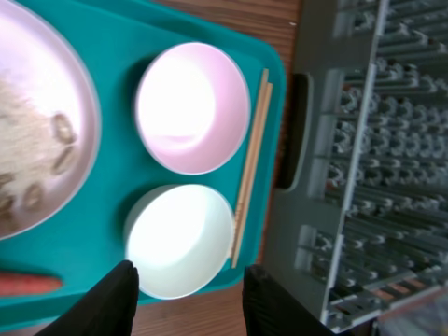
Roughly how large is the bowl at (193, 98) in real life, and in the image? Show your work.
True span ≈ 11.9 cm
Edges: (192, 43), (192, 174)
Apparent span = 174 − 43 = 131 px
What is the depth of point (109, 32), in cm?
27.3
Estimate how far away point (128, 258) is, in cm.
27.4
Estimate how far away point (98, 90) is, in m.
0.278
